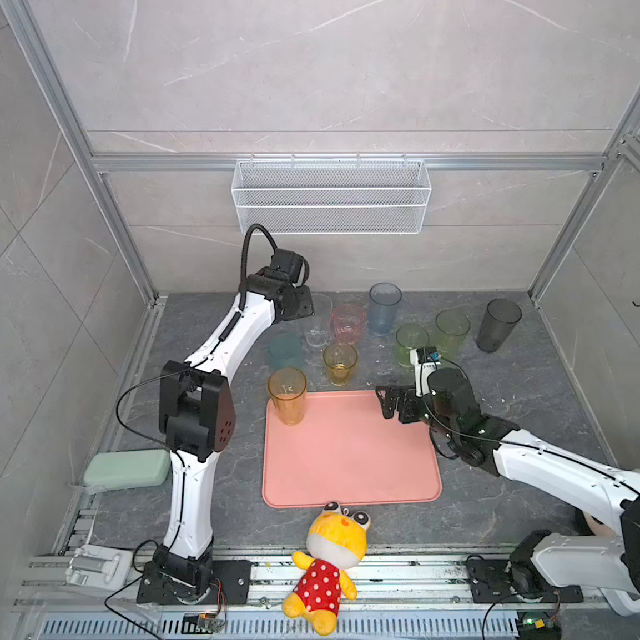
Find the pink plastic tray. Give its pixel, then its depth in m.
(342, 443), 0.927 m
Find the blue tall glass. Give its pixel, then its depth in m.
(384, 301), 1.034 m
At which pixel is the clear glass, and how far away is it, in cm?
(316, 338), 109.4 cm
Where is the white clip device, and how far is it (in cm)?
(100, 567), 75.0 cm
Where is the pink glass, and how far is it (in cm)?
(348, 320), 110.9 cm
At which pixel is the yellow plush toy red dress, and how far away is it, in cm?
(337, 539), 73.2 cm
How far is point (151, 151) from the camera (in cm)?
92.5
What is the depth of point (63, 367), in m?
0.861
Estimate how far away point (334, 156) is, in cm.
91.4
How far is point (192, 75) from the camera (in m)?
0.814
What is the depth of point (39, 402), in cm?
80.1
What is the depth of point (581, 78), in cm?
82.6
